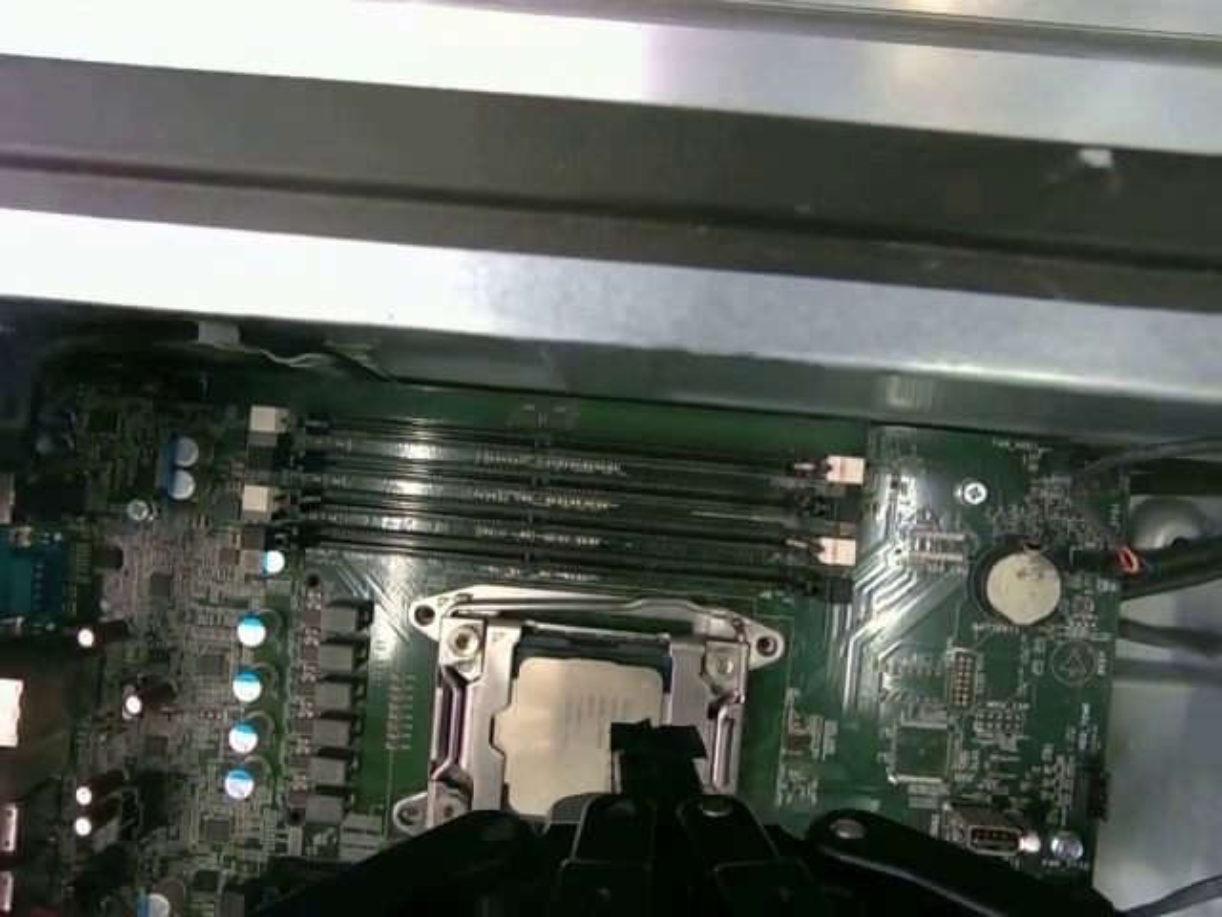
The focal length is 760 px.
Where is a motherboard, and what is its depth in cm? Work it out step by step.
Location: (277, 572)
Edges: (12, 642), (1114, 642)
Size in pixels = 1114 - 12 = 1102 px
Actual size ≈ 30.5 cm
Depth = focal length · actual size / size in pixels = 760 · 30.5 / 1102 = 21.0 cm
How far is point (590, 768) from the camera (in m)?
0.203
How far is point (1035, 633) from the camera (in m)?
0.209
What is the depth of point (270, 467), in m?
0.196
